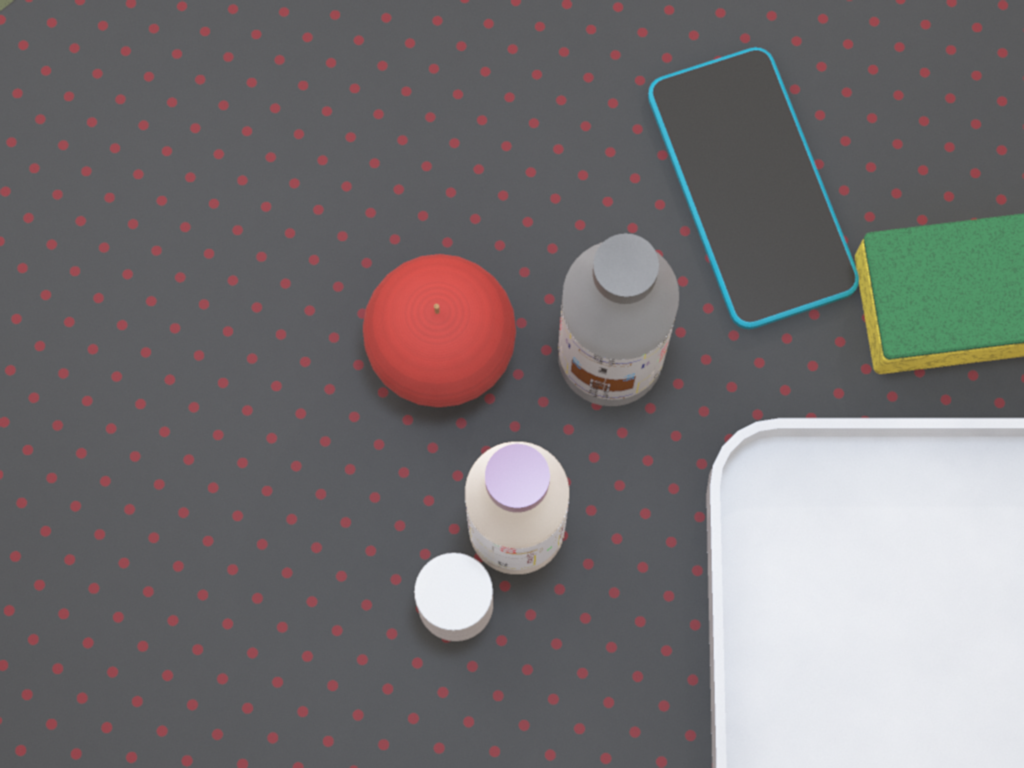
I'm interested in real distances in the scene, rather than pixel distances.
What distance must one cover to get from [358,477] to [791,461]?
0.226 m

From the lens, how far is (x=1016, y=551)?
1.141m

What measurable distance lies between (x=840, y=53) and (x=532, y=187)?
0.609 feet

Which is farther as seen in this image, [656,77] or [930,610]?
[656,77]

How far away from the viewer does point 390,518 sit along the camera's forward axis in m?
1.149

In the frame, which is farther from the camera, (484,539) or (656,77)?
(656,77)

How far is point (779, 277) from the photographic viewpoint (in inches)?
46.11

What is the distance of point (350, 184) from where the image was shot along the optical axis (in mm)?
1192

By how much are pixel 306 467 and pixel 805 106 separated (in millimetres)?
334

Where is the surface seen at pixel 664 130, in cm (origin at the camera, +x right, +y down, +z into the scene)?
(8.2, -13.7, 119.2)

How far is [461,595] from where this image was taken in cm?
109.6

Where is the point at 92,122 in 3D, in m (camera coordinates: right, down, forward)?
(-0.228, -0.142, 1.201)

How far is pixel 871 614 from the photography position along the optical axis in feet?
3.719

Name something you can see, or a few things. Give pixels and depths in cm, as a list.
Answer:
- cylinder (454, 596): 109.6 cm
- phone (753, 188): 118.3 cm

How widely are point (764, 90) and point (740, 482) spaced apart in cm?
21.6

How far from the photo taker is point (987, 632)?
1131mm

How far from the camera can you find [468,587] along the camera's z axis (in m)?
1.097
